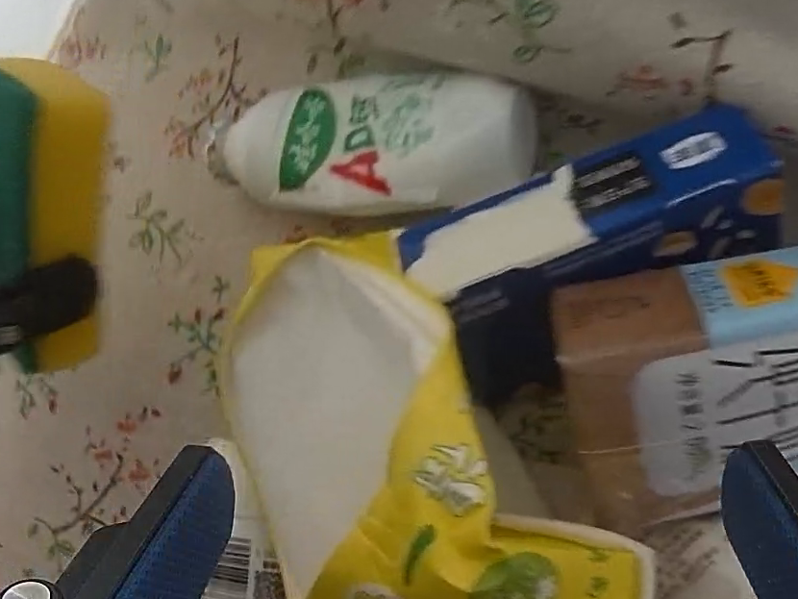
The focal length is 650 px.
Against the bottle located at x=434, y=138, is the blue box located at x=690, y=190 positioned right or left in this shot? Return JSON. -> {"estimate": "right"}
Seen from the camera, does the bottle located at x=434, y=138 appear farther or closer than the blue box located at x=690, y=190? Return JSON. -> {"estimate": "farther"}
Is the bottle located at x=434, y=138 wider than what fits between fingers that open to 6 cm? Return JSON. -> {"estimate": false}
